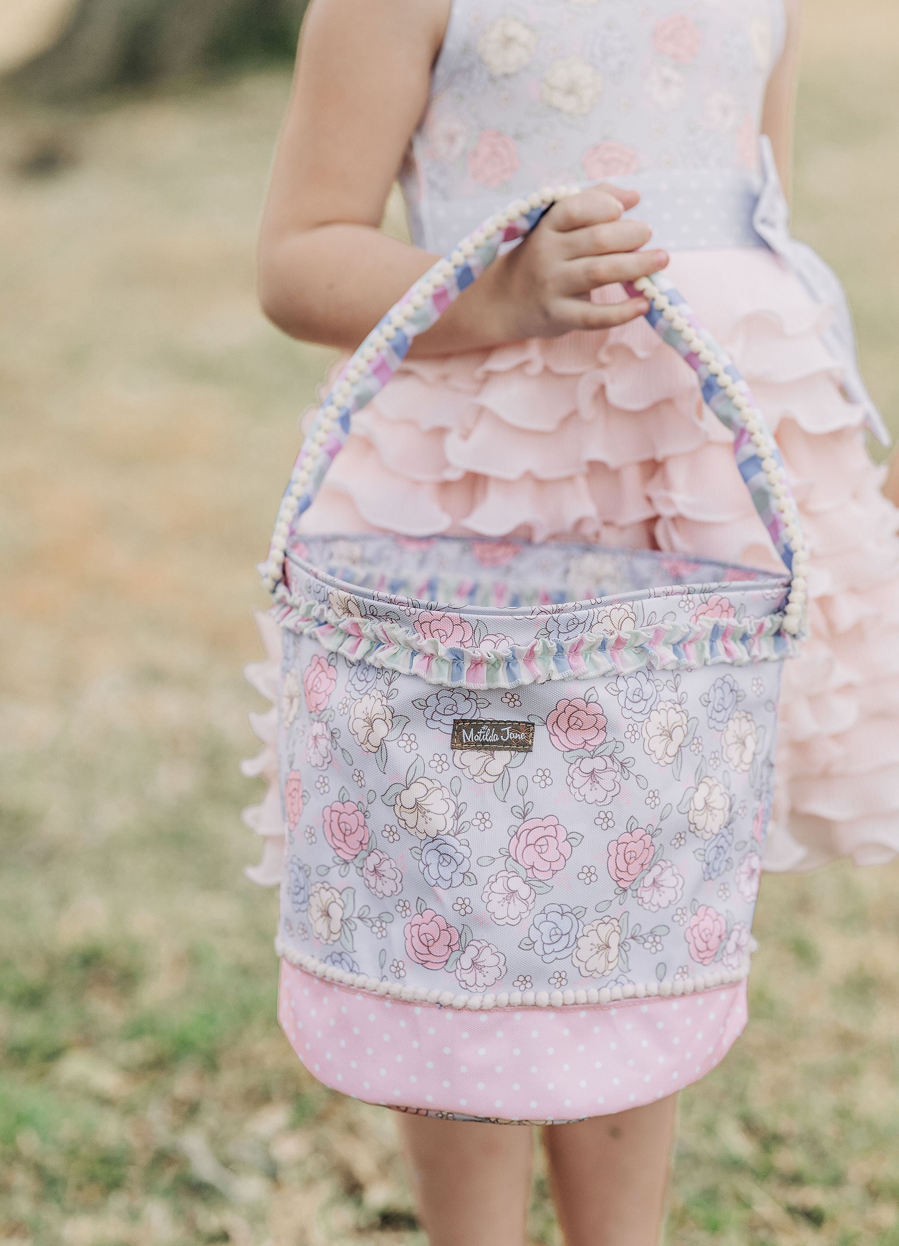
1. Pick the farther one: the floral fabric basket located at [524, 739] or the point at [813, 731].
point at [813, 731]
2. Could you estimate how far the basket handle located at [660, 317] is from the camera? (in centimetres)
96.2
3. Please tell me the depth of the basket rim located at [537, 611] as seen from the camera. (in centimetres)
88.7
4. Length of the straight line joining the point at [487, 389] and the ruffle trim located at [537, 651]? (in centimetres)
21.6
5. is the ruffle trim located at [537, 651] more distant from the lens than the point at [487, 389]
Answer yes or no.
No.
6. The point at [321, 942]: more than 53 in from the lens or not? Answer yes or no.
No.
